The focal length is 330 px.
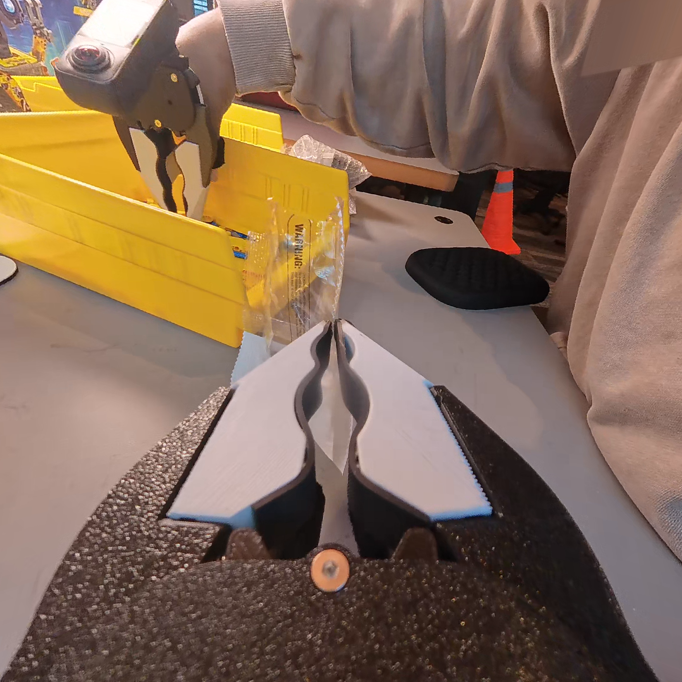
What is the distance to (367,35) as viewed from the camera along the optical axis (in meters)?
0.37

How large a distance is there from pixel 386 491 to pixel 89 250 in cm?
29.9

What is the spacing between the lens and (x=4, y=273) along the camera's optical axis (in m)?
0.29

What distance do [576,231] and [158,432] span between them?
16.63 inches

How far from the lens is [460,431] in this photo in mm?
82

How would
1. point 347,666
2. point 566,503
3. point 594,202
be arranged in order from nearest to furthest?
point 347,666 → point 566,503 → point 594,202

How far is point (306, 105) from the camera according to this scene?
427mm

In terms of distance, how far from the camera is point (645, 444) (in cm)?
21.7

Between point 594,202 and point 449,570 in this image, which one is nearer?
point 449,570

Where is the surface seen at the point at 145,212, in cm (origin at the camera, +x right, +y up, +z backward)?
(-12.4, 8.1, -21.6)

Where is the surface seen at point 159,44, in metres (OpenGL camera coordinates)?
(-0.136, 0.221, -0.262)

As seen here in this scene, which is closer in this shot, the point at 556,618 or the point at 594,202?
the point at 556,618

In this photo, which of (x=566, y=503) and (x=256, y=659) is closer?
(x=256, y=659)

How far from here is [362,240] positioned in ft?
1.62

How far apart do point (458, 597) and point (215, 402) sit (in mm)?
70

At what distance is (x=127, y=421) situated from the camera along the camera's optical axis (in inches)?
8.03

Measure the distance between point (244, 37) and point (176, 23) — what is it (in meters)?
0.08

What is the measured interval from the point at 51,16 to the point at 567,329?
77.8 cm

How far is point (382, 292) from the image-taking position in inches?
15.20

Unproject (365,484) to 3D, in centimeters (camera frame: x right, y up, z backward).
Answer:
(0.5, -3.1, -6.9)

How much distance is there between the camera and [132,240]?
23.7cm

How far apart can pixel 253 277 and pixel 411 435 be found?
13.4cm

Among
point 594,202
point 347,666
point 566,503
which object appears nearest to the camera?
point 347,666
